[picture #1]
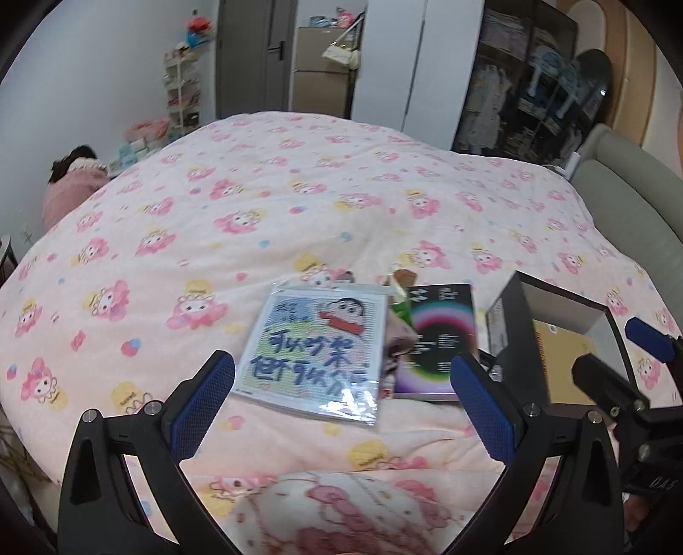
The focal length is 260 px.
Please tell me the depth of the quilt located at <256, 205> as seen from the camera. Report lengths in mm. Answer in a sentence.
It's about 496 mm away.
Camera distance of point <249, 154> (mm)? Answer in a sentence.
That's 703 mm.
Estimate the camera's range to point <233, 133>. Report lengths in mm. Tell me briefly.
Maybe 817 mm.
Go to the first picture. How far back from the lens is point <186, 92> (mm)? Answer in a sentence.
Its depth is about 1804 mm.
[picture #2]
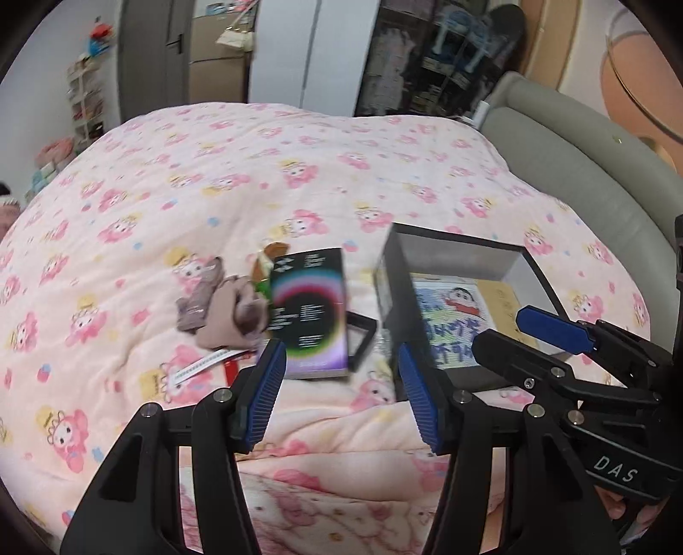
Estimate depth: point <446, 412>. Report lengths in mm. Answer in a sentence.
The depth is 69 mm.
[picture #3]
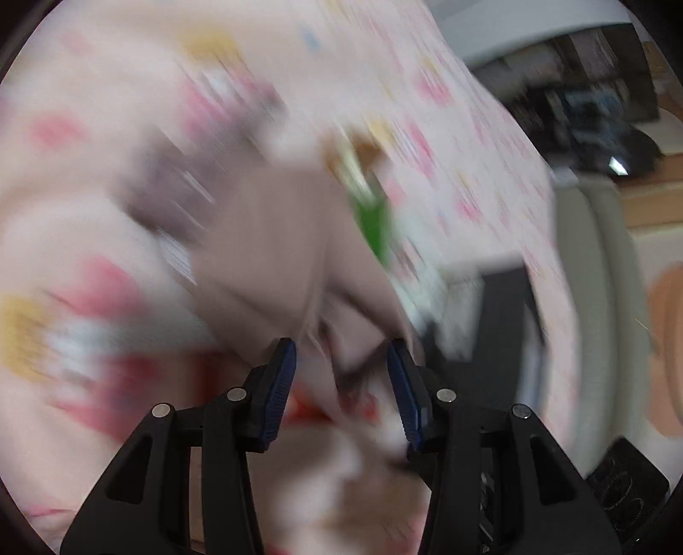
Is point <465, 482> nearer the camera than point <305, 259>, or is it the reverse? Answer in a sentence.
Point <465, 482> is closest.
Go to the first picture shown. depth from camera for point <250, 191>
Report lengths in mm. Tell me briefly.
About 550 mm.
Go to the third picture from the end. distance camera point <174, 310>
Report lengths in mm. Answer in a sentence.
Its depth is about 316 mm.
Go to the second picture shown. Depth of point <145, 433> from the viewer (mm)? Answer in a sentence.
Its depth is about 53 mm.
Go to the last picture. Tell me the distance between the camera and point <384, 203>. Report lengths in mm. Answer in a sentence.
Point <384, 203> sits about 208 mm away.
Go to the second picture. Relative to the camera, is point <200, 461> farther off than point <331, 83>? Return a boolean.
false
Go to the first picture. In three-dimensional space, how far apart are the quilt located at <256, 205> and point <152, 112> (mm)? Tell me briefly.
About 2261 mm.
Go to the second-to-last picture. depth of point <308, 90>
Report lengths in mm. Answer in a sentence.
Its depth is about 1449 mm.
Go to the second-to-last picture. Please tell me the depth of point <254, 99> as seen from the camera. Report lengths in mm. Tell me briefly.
Estimated at 1401 mm.
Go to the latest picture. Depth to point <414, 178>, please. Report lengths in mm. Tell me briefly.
240 mm.
